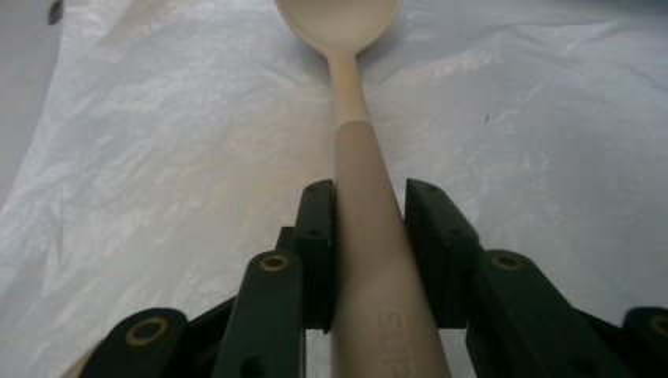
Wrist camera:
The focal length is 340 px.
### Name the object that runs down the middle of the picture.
A beige spoon

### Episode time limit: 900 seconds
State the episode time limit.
The episode time limit is 900 seconds.

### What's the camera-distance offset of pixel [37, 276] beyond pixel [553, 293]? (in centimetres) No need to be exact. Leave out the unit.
12

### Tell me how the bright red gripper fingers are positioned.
The gripper fingers are black, not red, and they are on either side of a spoon's handle.

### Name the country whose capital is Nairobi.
Nairobi is the capital of Kenya.

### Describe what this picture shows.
A black two-fingered gripper is positioned around the handle of a beige spoon lying on a crinkled whitish sheet.

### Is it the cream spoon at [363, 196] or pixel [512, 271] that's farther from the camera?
cream spoon at [363, 196]

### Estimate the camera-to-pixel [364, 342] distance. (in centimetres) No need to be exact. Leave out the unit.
6

